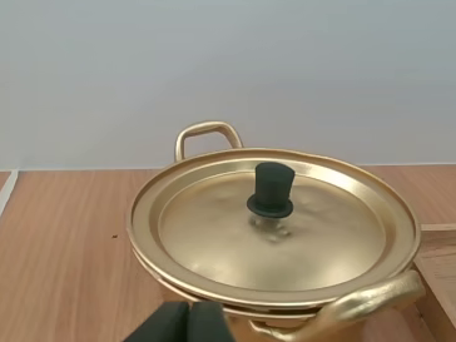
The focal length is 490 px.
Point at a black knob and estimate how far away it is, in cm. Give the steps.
Position in the image: (273, 189)
Edges: (269, 217), (273, 162)
Size in the image = sqrt((273 - 269)^2 + (217 - 162)^2) = 55 px
Actual size ≈ 3.2 cm
Depth = focal length * actual size / size in the image = 490 * 3.2 / 55 = 28.5 cm
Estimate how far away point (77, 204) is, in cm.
42.9
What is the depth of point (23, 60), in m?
0.423
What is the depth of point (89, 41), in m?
0.421
